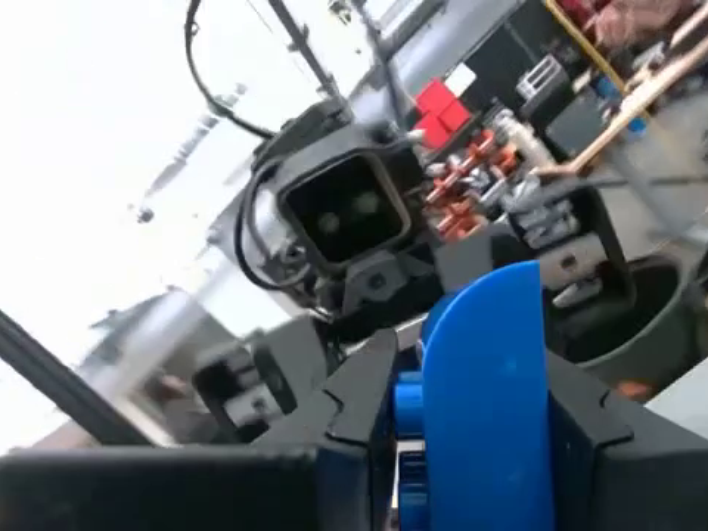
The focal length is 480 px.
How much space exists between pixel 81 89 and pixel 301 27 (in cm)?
163.3

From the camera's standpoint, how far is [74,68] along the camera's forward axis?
325.2 cm

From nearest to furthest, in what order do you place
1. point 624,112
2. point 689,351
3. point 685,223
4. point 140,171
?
point 689,351, point 624,112, point 685,223, point 140,171

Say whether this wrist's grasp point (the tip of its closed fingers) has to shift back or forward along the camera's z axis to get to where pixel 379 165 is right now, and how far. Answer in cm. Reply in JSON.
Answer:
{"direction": "forward", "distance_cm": 8.4}

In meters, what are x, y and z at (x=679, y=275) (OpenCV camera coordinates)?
(0.344, 0.010, 0.469)

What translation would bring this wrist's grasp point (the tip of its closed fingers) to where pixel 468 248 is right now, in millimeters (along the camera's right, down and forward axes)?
(23, -26, 72)

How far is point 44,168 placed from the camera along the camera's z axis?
361.6cm

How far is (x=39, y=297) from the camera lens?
4.10 metres

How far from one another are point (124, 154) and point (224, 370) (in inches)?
168.62

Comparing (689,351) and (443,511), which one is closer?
(443,511)

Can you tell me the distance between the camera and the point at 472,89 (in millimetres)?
4379

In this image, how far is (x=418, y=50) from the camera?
4.48m

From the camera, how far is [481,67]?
4.32m

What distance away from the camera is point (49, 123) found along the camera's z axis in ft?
11.18

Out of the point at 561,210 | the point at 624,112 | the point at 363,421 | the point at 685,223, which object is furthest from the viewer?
the point at 685,223

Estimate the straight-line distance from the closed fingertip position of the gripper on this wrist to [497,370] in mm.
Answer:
37

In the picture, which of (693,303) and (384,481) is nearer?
(384,481)

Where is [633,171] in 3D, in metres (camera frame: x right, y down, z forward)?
(1.438, -0.482, 2.308)

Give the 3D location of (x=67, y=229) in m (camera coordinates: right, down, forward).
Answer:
(-2.323, -0.294, 4.097)

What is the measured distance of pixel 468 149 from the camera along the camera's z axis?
2176mm

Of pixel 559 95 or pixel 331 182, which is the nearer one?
pixel 331 182

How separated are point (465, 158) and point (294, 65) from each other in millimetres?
2070

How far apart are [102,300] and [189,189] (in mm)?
1267

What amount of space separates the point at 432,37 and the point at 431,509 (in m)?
4.92

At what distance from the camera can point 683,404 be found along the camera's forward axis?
0.41m

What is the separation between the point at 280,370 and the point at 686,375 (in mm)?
401

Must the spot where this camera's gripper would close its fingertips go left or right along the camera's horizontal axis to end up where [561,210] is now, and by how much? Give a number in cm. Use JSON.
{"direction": "right", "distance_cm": 6.1}
